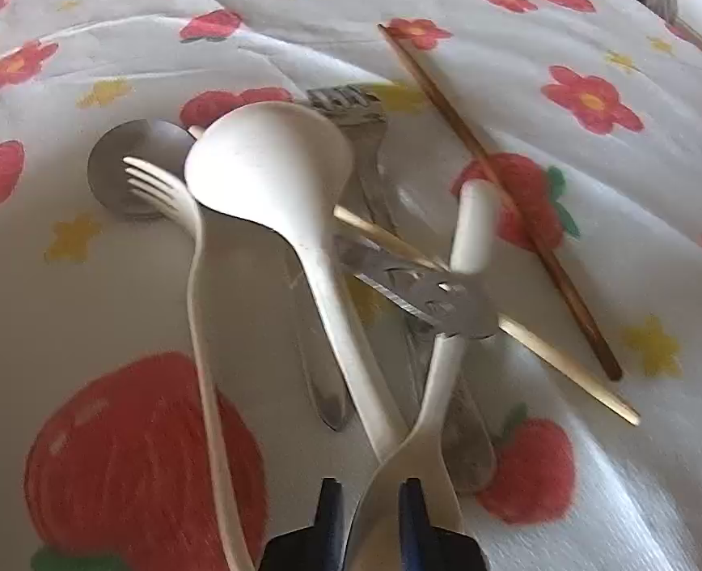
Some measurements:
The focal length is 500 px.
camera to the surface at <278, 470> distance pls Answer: 0.129 m
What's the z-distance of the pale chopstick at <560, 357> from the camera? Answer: 0.150 m
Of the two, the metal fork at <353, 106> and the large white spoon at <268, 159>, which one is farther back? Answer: The metal fork
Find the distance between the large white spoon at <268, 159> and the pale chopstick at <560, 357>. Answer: 0.109 m
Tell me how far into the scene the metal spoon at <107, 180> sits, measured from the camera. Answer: 0.175 m
